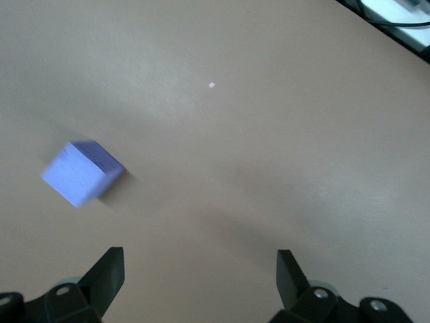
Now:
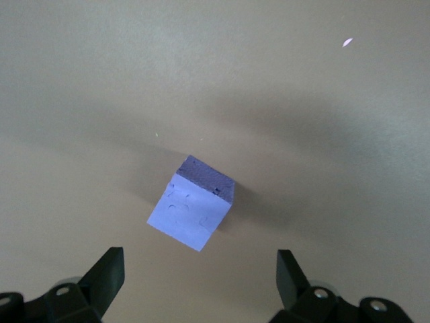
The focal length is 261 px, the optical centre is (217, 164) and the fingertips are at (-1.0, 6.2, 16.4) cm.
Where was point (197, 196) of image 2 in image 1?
[82, 163]
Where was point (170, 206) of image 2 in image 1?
[61, 166]
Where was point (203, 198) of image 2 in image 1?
[86, 166]
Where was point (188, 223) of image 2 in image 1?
[71, 182]
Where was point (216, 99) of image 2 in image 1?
[120, 106]
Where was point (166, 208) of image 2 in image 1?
[58, 167]
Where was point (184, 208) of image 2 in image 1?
[71, 170]
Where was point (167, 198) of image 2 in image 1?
[60, 161]
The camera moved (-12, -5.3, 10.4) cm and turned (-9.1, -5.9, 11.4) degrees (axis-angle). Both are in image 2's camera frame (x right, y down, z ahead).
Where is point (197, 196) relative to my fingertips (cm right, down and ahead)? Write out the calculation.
Match in image 1: (82, 163)
Lens distortion: small
Corrected for the turn = (82, 163) rotated by (9.1, 5.9, -11.4) degrees = (112, 146)
Disparity in x = 112 - 197 = -85 px
Pixels from centre = 112 - 217 = -105 px
Depth = (focal length × move right - pixels from centre × move ahead) / disparity = (261 × (-12) - (-105) × 10.4) / (-85) = (-3132 - (-1092)) / (-85) = -2040 / (-85) = 24.0 cm
Right of the camera = (x - centre x) × depth / focal length = (197 - 217) × 24.0 / 261 = -1.8 cm
Down from the camera = (y - centre y) × depth / focal length = (196 - 164) × 24.0 / 261 = 2.9 cm
Offset = (right, down, depth) - fingertips = (-1.8, 2.9, 24.0) - (-1.0, 6.2, 16.4) = (-0.8, -3.3, 7.6) cm
Between the fingers? no
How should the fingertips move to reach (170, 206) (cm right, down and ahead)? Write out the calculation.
Match in image 1: (61, 166)
Lens distortion: small
Corrected for the turn = (61, 166) rotated by (9.1, 5.9, -11.4) degrees = (94, 152)
Disparity in x = 94 - 170 = -76 px
Pixels from centre = 94 - 217 = -123 px
Depth = (focal length × move right - pixels from centre × move ahead) / disparity = (261 × (-12) - (-123) × 10.4) / (-76) = (-3132 - (-1279.2)) / (-76) = -1852.8 / (-76) = 24.4 cm
Right of the camera = (x - centre x) × depth / focal length = (170 - 217) × 24.4 / 261 = -4.4 cm
Down from the camera = (y - centre y) × depth / focal length = (206 - 164) × 24.4 / 261 = 3.9 cm
Offset = (right, down, depth) - fingertips = (-4.4, 3.9, 24.4) - (-1.0, 6.2, 16.4) = (-3.4, -2.3, 8.0) cm
Between the fingers? no
